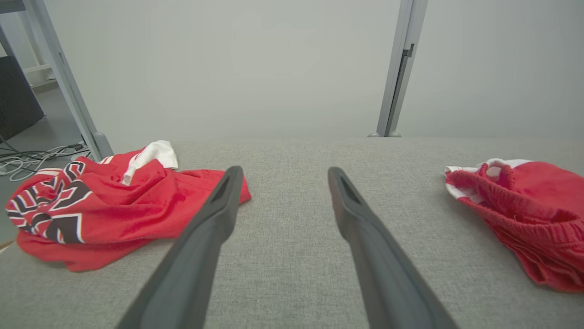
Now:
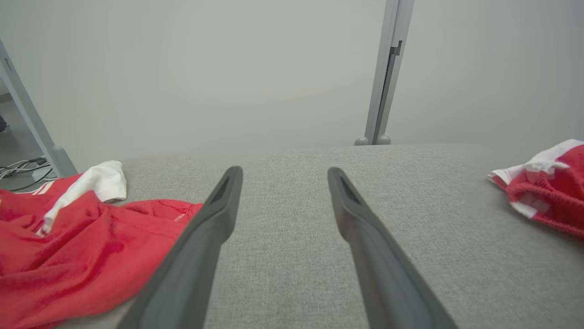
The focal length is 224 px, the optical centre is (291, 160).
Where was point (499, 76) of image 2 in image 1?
[508, 78]
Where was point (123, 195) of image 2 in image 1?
[176, 166]
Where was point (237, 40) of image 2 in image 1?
[264, 41]
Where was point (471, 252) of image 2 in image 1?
[451, 214]
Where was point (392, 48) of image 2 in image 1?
[405, 51]
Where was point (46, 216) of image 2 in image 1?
[125, 175]
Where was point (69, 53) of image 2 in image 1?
[116, 50]
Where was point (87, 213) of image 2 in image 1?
[158, 172]
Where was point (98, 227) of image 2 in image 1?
[167, 182]
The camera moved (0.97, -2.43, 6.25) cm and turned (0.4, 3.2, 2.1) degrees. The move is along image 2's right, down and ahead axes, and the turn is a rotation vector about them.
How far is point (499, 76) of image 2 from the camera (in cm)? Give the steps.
Same point in image 1: (508, 78)
Lens distortion: too large to triangulate
Depth by eye: about 58.1 cm
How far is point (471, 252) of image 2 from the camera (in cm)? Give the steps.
Same point in image 1: (451, 214)
Lens distortion: small
With the camera's turn undone = (451, 214) rotated by (-0.4, -3.2, -2.1) degrees = (435, 208)
Shift in y = 208 - 252 = -44 px
Pixels from centre = 208 - 160 = 48 px
Depth = (focal length * move down - pixels from centre * move ahead) / shift = (224 * (-2.43) - 48 * 6.25) / (-44) = (-544.32 - 300) / (-44) = -844.32 / (-44) = 19.2 cm
